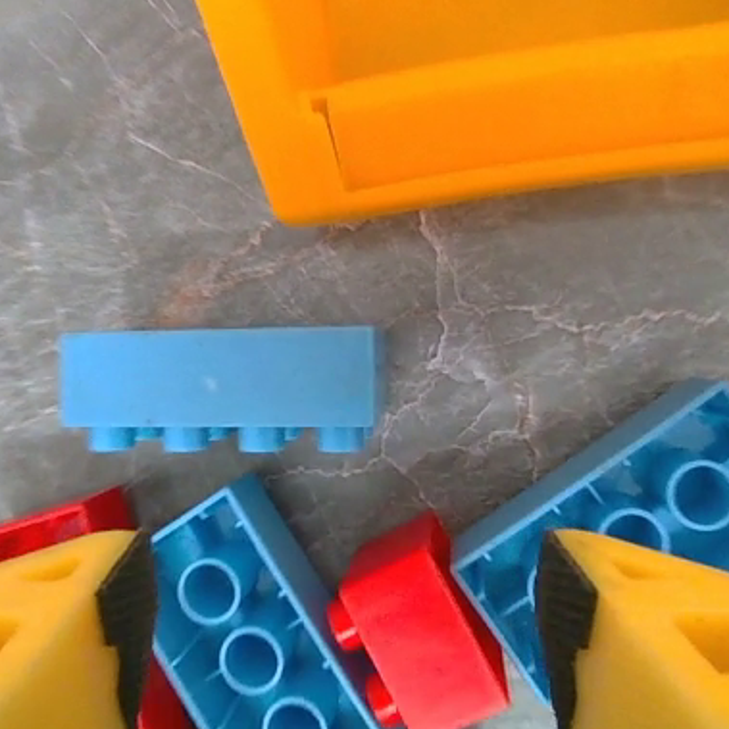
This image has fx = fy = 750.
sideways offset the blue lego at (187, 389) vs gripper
left 3.1 cm
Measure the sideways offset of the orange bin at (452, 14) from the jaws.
right 2.5 cm
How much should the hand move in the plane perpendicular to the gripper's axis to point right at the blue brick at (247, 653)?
left 2.0 cm and down 6.3 cm
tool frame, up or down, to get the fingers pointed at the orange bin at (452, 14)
up
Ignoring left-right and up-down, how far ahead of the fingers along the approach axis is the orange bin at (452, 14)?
11.5 cm
